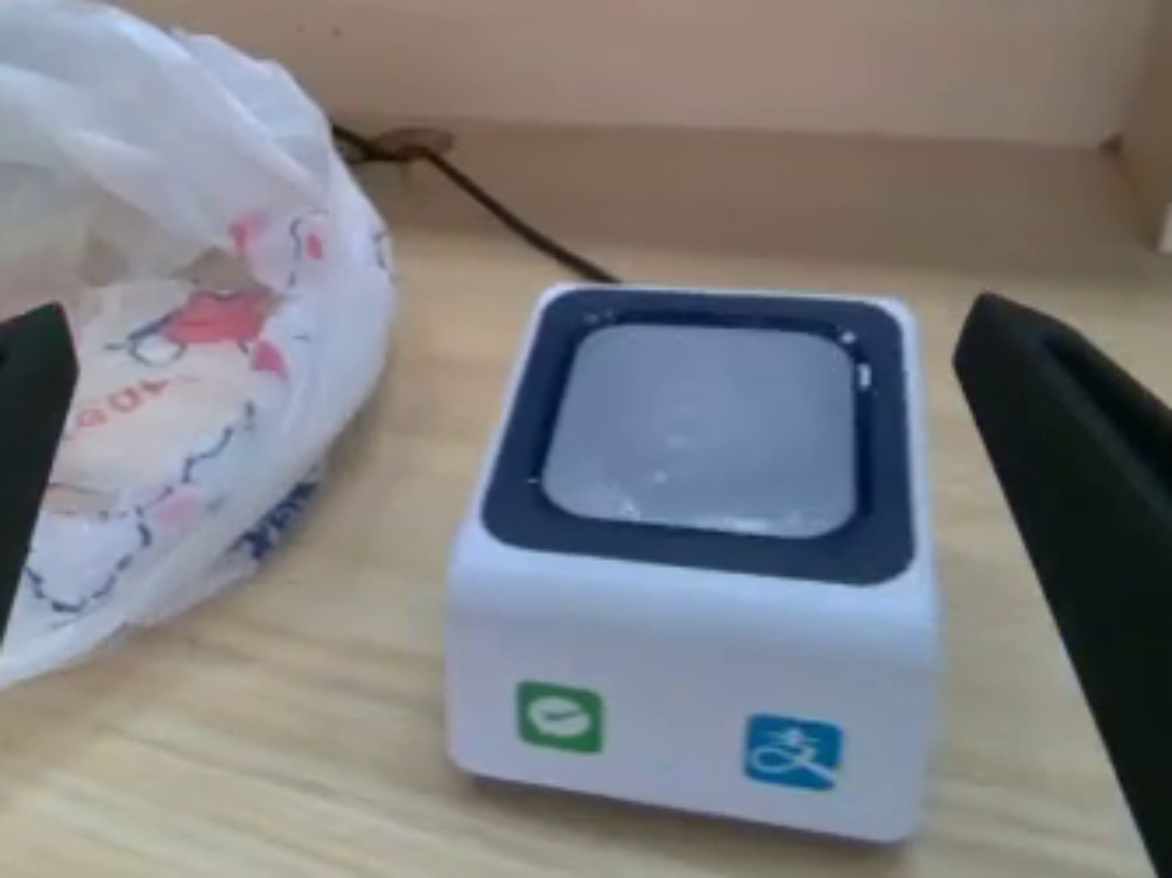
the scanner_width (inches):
3
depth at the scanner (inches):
8
